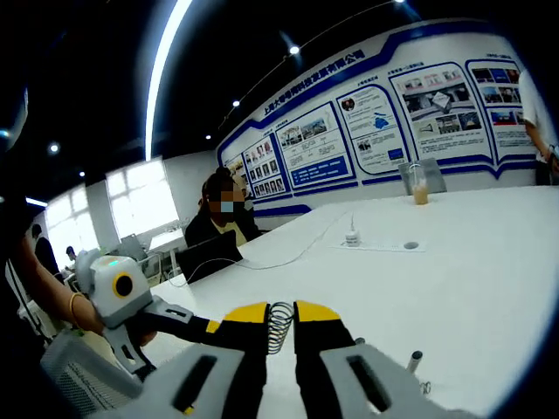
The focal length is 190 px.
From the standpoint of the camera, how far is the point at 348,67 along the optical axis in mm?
1610

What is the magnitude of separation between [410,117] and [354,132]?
0.75 m

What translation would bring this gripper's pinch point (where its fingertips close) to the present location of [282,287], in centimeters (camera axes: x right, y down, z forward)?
(-0.4, 10.4, 27.7)

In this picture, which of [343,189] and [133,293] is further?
[343,189]

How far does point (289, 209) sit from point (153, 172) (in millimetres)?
3627

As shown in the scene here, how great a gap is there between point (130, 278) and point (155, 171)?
499.2cm

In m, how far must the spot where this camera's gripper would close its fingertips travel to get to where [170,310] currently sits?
0.15

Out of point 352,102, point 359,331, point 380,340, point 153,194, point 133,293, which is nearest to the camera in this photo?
point 133,293

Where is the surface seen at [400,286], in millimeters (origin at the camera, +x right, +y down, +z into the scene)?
(213, 128, 265)

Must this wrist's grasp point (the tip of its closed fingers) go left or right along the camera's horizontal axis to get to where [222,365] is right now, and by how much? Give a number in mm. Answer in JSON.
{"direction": "left", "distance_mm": 25}

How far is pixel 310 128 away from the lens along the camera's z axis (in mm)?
2395

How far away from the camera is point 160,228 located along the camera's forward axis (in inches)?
152.95

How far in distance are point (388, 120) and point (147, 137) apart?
3.74 metres

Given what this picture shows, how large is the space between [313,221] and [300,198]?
7.168 ft

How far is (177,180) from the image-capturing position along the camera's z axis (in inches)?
165.54

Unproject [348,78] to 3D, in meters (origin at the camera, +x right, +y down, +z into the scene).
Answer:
(0.816, -1.685, 1.686)

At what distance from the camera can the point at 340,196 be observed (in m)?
2.49

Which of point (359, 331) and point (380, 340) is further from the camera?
point (359, 331)

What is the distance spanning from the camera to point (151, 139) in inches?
101.75

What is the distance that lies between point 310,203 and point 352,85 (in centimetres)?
191.0

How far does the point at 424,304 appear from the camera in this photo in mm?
198

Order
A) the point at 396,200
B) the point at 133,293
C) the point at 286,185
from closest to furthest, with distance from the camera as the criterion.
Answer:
the point at 133,293 < the point at 396,200 < the point at 286,185

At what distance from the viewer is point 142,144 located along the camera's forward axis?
124.16 inches

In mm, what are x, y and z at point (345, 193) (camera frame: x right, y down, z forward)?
(861, -309, 2403)

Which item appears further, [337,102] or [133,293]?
[337,102]

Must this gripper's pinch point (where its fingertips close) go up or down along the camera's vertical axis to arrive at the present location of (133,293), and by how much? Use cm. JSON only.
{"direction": "down", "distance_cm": 1.8}

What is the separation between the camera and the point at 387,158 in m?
1.80
